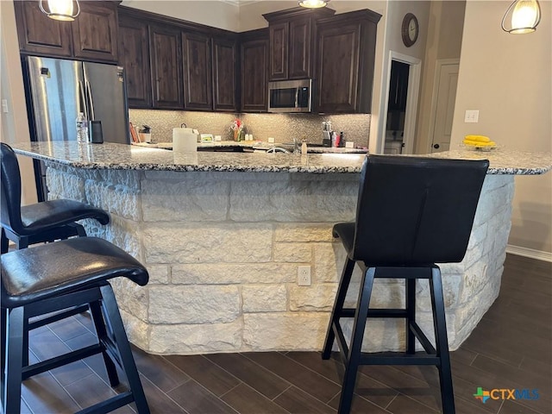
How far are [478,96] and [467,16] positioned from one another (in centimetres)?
79

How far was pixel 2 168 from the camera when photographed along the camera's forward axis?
1484 mm

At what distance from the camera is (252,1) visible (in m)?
5.30

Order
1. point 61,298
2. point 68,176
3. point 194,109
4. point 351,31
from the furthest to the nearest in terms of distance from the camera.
point 194,109, point 351,31, point 68,176, point 61,298

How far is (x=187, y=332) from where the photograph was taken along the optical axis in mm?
1988

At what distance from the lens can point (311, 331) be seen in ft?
6.70

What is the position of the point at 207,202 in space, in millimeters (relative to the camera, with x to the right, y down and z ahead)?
(-333, -23, 1854)

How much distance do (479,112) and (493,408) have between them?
301 cm

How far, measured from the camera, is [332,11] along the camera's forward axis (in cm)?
445

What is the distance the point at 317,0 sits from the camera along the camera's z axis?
2.45 metres

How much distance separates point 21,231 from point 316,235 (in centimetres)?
138

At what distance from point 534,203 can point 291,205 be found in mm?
2951

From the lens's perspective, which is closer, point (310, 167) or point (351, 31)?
point (310, 167)

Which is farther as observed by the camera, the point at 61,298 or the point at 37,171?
the point at 37,171

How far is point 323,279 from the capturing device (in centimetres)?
198

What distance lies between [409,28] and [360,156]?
3393mm

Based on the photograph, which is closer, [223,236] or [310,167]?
[310,167]

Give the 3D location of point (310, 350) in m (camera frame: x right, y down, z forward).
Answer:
(0.19, 0.78, 2.06)

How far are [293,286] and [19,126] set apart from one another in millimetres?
3025

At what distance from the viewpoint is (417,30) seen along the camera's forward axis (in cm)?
488

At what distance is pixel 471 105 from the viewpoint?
388cm

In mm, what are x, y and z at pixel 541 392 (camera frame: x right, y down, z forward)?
(1259, 882, 1812)

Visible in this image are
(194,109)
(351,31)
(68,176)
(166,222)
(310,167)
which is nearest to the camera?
(310,167)
